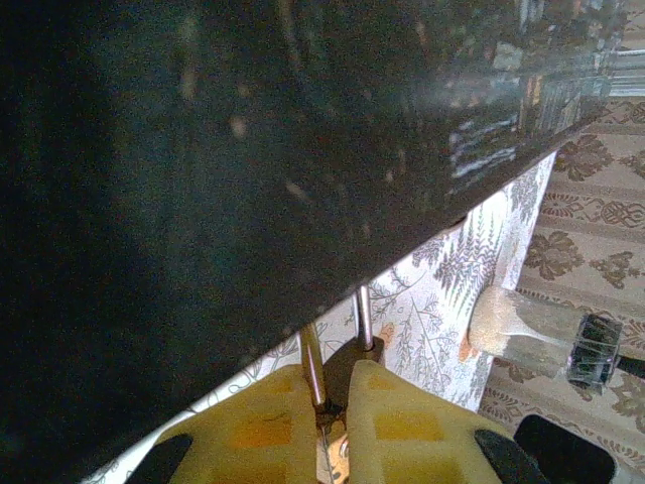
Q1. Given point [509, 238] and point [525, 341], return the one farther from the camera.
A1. point [509, 238]

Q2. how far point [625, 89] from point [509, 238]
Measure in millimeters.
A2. 312 millimetres

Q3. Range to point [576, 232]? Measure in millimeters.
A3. 516 millimetres

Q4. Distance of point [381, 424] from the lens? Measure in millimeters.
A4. 70 millimetres

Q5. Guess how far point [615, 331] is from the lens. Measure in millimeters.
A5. 308 millimetres

